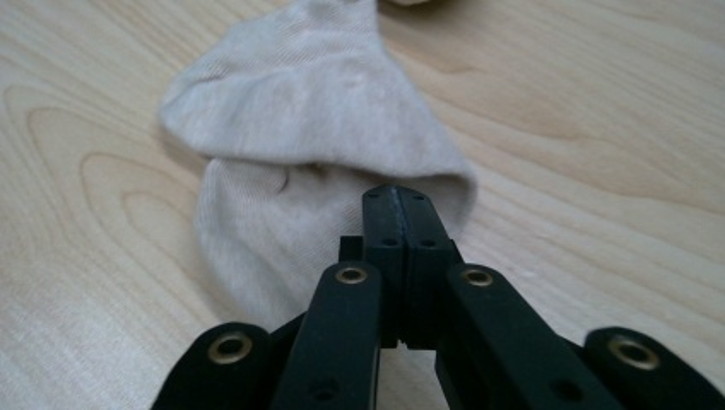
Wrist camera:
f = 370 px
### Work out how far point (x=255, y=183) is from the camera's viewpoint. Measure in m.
0.102 meters

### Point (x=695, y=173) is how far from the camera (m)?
0.140 meters

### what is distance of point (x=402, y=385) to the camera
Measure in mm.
97 millimeters

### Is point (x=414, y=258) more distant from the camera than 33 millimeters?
yes

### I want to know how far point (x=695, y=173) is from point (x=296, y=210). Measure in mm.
150 millimeters

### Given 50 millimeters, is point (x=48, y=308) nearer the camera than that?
no

